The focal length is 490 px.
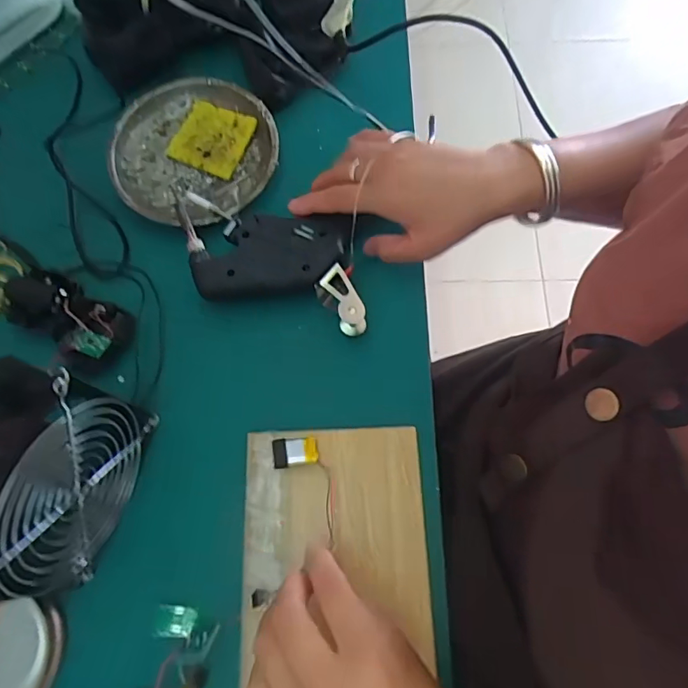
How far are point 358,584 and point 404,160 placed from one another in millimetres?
289

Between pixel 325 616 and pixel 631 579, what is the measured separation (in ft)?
0.50

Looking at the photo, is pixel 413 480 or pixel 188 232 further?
pixel 188 232

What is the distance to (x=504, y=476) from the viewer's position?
31.5 cm

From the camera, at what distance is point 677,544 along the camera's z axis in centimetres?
22.8

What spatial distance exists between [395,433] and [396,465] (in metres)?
0.02

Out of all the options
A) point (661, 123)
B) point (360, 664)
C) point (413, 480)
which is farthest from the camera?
point (661, 123)

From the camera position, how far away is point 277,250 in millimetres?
379

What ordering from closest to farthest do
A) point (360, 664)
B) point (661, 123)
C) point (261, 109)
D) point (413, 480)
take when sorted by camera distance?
point (360, 664)
point (413, 480)
point (661, 123)
point (261, 109)

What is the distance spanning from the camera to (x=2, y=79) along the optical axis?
0.48 meters

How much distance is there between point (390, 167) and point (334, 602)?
283mm

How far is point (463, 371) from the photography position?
48.3cm

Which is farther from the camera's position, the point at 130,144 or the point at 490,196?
the point at 130,144

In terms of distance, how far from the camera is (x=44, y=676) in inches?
12.12

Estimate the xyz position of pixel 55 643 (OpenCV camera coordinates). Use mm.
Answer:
(-189, 196, 320)

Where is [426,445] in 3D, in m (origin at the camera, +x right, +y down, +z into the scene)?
(0.065, 0.080, 0.382)

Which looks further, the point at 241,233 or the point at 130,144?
the point at 130,144

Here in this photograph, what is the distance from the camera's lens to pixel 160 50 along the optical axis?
1.560ft

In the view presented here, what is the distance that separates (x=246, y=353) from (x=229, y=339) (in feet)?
0.06

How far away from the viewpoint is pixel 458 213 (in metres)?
0.35

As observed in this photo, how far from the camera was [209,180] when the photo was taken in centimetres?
43.6

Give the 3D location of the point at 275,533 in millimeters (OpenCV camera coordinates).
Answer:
(-46, 126, 326)

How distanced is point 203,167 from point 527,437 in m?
0.35
